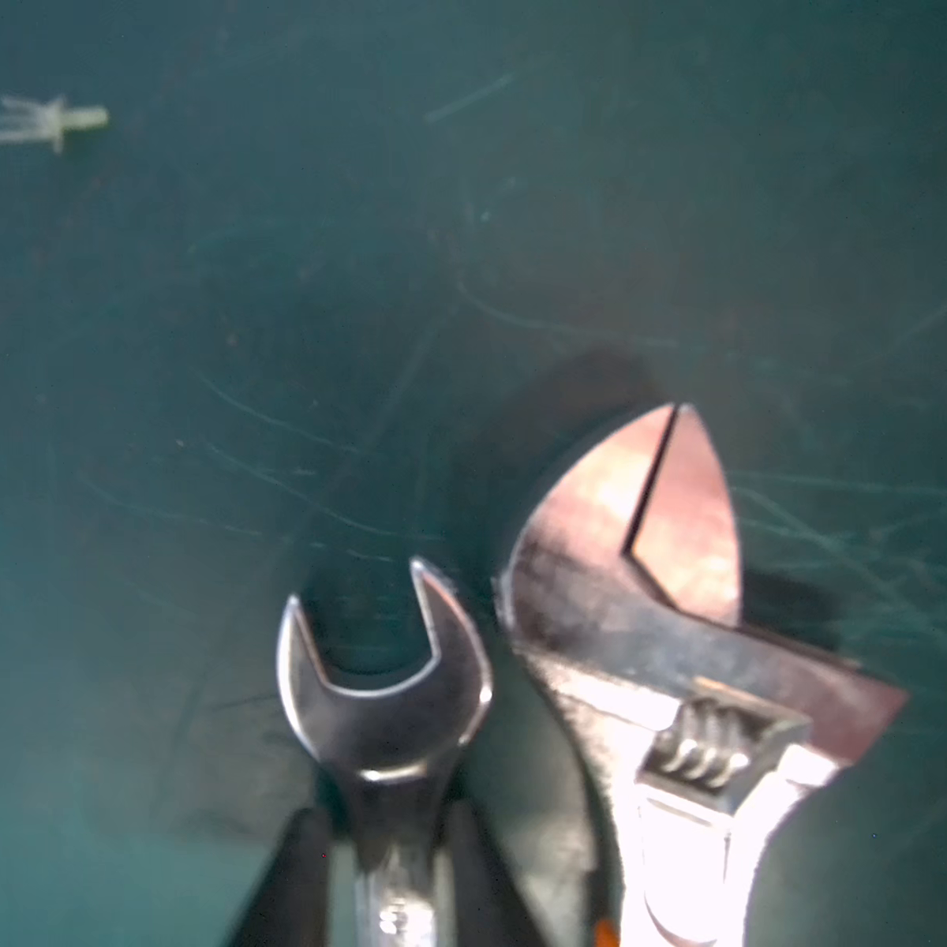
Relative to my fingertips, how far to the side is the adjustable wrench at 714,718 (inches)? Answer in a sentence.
Seen from the wrist camera, the adjustable wrench at 714,718 is offset from the fingertips by 1.8 inches right.
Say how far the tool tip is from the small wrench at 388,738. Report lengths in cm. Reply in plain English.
Straight-line range from the fingertips to the small wrench at 388,738: 1.7 centimeters.
